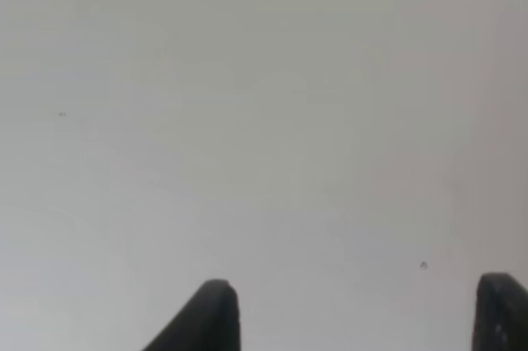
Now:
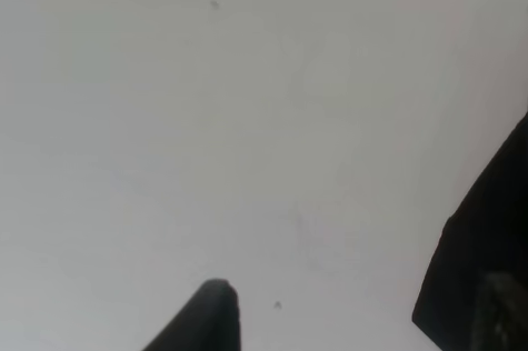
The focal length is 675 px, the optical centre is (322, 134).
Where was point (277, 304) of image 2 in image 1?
[423, 265]
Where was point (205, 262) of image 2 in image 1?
[353, 213]
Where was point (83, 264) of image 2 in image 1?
[231, 195]
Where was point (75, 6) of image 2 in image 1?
out of view
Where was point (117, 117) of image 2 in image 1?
[282, 53]
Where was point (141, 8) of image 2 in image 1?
out of view
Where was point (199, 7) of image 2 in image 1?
out of view
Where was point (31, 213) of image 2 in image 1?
[185, 136]
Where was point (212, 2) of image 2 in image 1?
out of view
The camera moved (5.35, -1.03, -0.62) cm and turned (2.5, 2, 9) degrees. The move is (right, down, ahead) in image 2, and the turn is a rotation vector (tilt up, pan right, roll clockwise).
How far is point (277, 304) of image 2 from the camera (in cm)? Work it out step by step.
In image 1: (423, 265)
Lens distortion: small
Without the rotation = (423, 265) rotated by (-2.5, -2, -9) degrees = (422, 279)
Parallax in x = 422 - 277 = 145 px
Pixels from centre = 422 - 322 = 100 px
Depth = (focal length * move right - pixels from centre * move ahead) / parallax = (675 * 5.35 - 100 * (-0.62)) / 145 = (3611.25 - (-62)) / 145 = 3673.25 / 145 = 25.3 cm
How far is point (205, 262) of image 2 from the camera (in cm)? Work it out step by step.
In image 1: (353, 213)
Lens distortion: small
Without the rotation = (353, 213) rotated by (-2.5, -2, -9) degrees = (344, 239)
Parallax in x = 344 - 205 = 139 px
Pixels from centre = 344 - 322 = 22 px
Depth = (focal length * move right - pixels from centre * move ahead) / parallax = (675 * 5.35 - 22 * (-0.62)) / 139 = (3611.25 - (-13.64)) / 139 = 3624.89 / 139 = 26.1 cm
